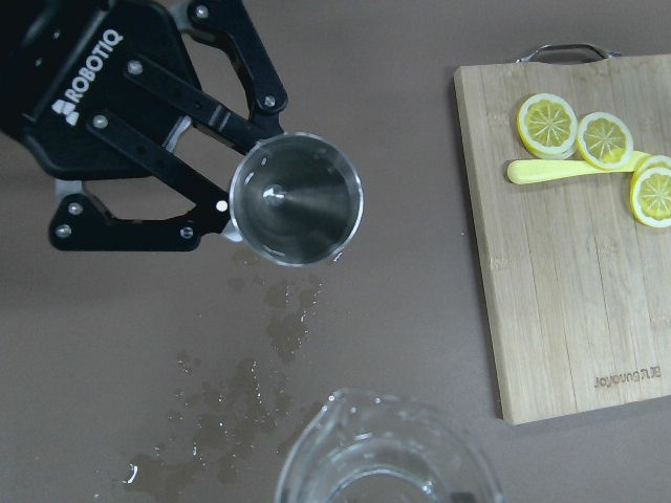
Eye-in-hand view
(1) Distance of the spot at <489, 428> from the lens? [cm] Use a full sentence.
Solution: The photo places the spot at <489, 428> at a depth of 44.1 cm.
(2) From the spot at <376, 234>, how far is the spot at <373, 445>? [cm] Use a full sentence.
Solution: distance from the spot at <376, 234> to the spot at <373, 445> is roughly 18.6 cm
(3) What distance is the spot at <425, 163> from the camera at? [cm] Use a full sentence.
Solution: The spot at <425, 163> appears at a camera distance of 45.2 cm.
(4) Calculate the distance from the spot at <489, 428> to the spot at <439, 437>. [cm] Use a full sentence.
Solution: The spot at <489, 428> and the spot at <439, 437> are 4.8 cm apart.
(5) What's the straight distance from the spot at <339, 335> over to the spot at <425, 163>? [cm] Use a full sentence.
Solution: As the crow flies, the spot at <339, 335> to the spot at <425, 163> is 17.7 cm.
